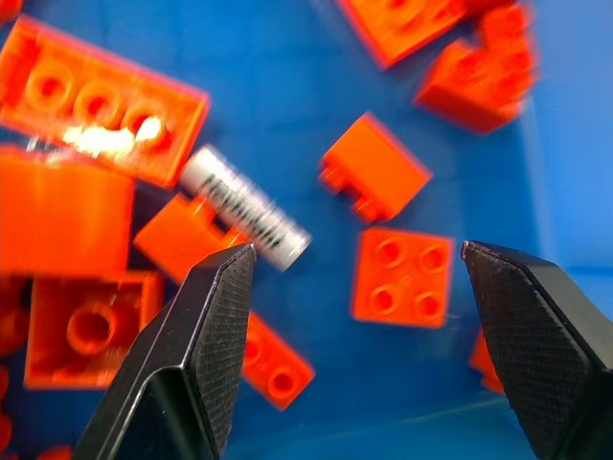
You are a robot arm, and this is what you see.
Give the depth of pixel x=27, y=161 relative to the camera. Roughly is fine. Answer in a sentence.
I'd say 9 cm.
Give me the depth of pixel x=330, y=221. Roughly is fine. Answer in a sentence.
It's 13 cm away.
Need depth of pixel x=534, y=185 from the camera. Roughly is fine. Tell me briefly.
Looks like 15 cm.
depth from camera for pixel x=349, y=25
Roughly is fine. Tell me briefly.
Depth: 14 cm.
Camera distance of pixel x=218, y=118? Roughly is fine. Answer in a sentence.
It's roughly 13 cm from the lens.
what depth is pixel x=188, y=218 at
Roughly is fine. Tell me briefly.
Somewhere near 11 cm.
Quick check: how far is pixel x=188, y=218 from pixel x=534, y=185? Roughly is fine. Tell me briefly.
About 13 cm apart.
